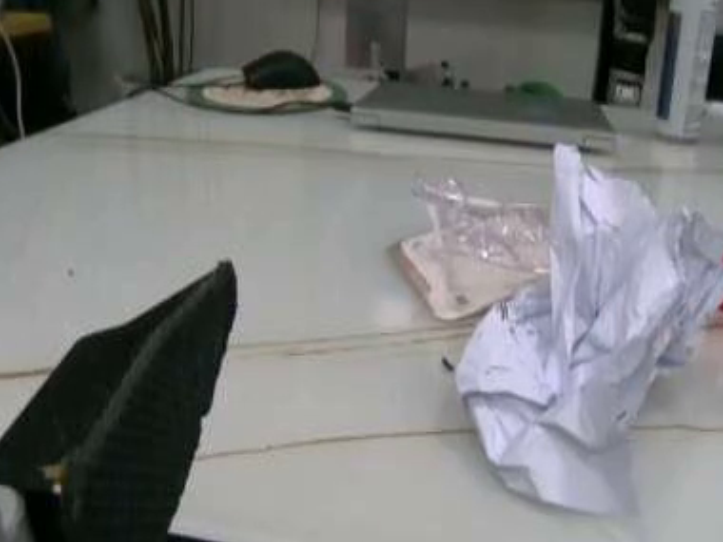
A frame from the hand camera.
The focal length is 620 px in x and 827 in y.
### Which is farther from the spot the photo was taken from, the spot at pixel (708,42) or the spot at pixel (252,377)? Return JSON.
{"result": "spot at pixel (708,42)"}

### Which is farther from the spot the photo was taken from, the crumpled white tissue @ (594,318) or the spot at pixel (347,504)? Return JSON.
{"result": "crumpled white tissue @ (594,318)"}

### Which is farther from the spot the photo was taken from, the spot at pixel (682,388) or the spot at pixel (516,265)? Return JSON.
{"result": "spot at pixel (516,265)"}

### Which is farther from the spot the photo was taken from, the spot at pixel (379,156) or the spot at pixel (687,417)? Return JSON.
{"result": "spot at pixel (379,156)"}

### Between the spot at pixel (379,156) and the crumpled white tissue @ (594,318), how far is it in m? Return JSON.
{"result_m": 0.369}

